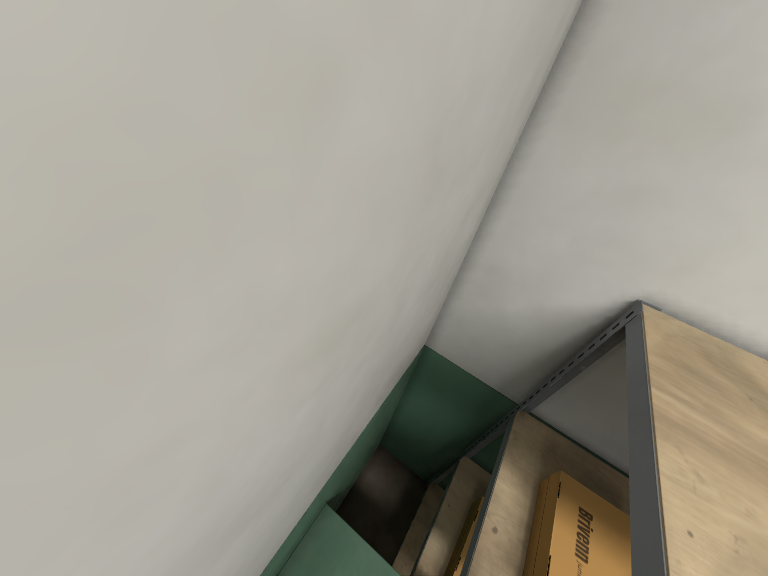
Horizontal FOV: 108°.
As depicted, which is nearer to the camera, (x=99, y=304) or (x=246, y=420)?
(x=99, y=304)

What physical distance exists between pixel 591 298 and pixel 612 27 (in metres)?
0.466

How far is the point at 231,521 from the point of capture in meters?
0.269

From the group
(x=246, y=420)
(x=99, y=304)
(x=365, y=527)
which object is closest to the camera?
(x=99, y=304)

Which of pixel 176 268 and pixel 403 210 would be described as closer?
pixel 176 268

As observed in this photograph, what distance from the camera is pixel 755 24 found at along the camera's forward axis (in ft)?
1.116

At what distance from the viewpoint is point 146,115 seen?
72mm

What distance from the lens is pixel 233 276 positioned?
122 mm

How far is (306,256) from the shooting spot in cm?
15.8

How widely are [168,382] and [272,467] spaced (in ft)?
0.737

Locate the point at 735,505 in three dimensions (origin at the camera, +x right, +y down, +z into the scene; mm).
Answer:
(387, 239, 307)

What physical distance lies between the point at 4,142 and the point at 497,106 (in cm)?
37.8

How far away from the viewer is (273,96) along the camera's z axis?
0.318ft

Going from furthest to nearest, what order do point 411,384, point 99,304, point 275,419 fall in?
1. point 411,384
2. point 275,419
3. point 99,304

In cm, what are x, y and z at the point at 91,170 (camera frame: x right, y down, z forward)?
(-7.2, -2.9, 6.8)

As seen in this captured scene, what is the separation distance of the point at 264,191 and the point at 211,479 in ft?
0.671

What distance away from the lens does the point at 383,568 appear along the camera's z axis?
2.493 feet

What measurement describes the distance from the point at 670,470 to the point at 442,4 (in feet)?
1.647

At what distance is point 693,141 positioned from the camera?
1.360 ft

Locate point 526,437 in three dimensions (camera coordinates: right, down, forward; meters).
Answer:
(0.424, 0.445, 0.829)

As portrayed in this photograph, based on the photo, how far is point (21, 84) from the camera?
5.4cm

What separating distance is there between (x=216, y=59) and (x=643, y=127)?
1.988 feet

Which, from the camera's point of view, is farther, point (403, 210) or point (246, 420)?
point (403, 210)
